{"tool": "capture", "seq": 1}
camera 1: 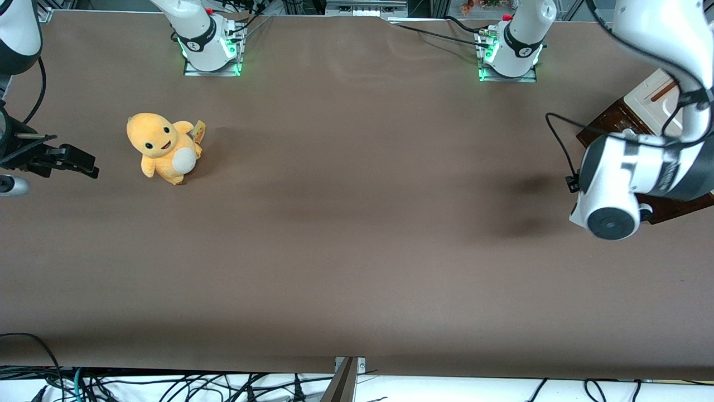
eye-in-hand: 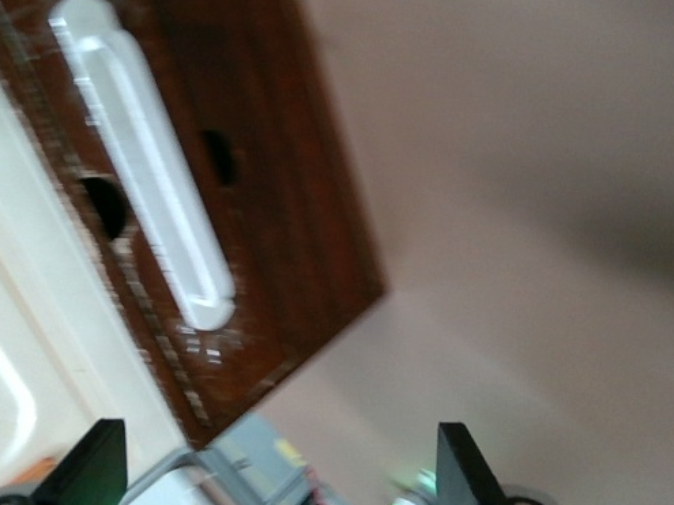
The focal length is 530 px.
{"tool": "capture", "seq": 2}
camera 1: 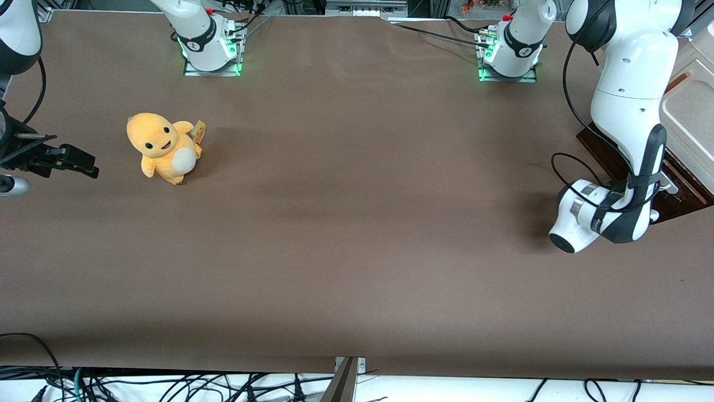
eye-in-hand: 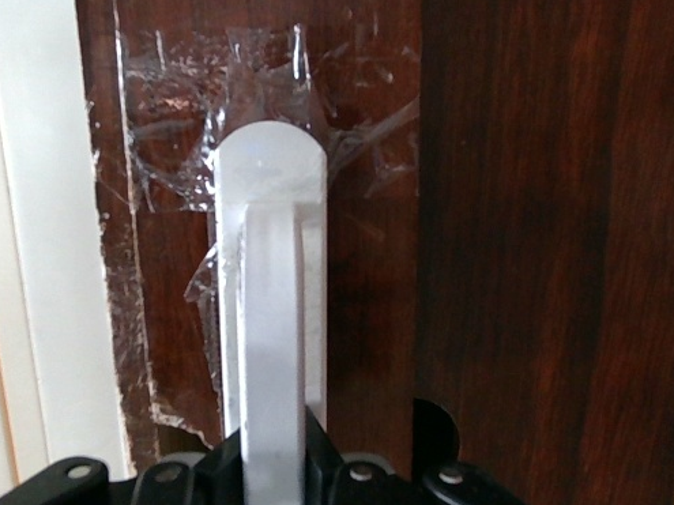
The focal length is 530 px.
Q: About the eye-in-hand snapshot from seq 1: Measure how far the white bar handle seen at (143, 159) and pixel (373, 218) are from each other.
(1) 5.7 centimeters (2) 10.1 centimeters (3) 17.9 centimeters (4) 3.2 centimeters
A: 3
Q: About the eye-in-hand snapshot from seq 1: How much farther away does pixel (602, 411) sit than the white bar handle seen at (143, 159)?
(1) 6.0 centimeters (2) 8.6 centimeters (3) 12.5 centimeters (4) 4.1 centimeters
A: 1
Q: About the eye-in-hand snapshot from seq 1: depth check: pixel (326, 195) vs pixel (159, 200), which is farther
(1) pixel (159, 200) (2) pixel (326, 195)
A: 2
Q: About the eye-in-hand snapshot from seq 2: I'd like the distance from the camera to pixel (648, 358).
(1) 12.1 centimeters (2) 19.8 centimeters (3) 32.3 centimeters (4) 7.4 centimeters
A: 2
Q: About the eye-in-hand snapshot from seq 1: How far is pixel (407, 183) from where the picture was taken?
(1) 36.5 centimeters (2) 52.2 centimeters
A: 1
